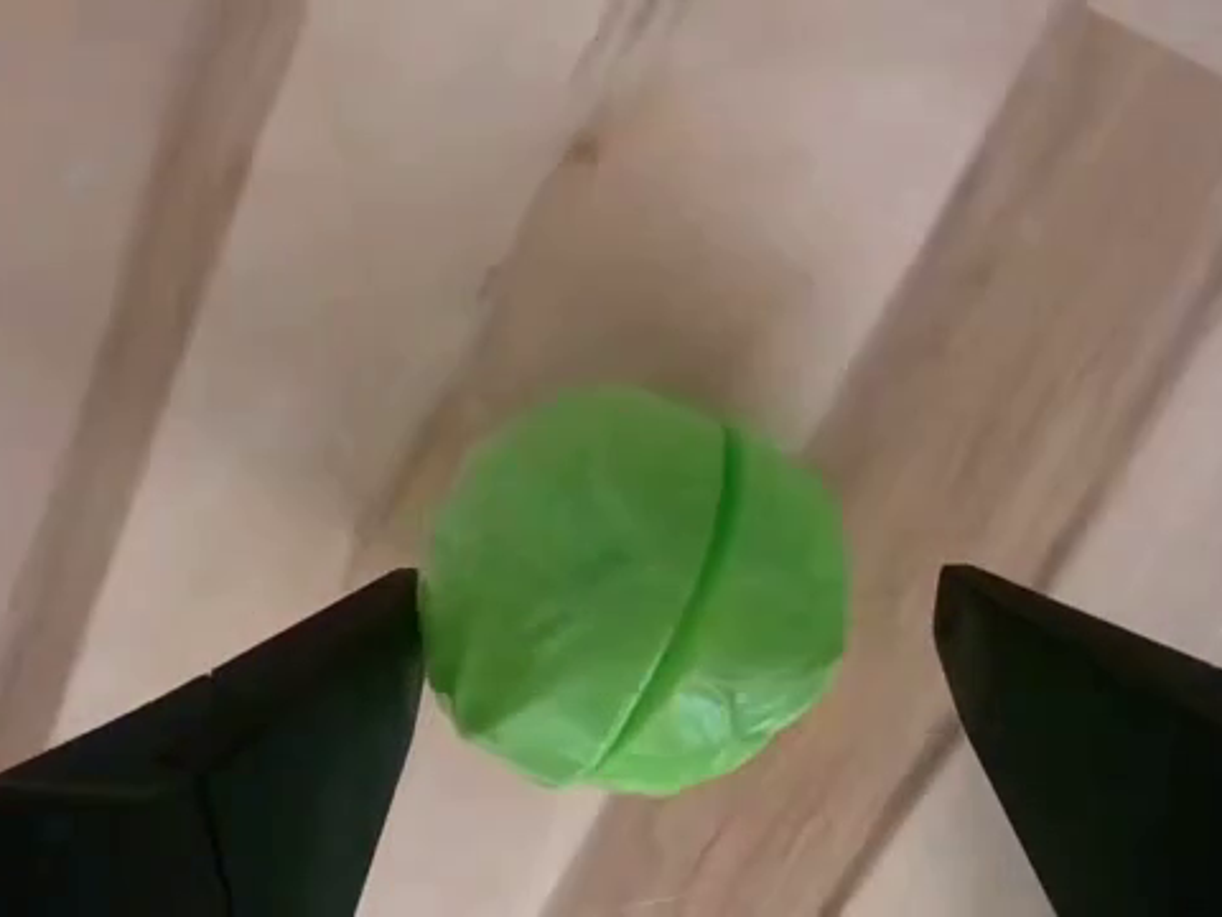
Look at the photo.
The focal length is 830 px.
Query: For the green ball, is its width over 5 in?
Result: No.
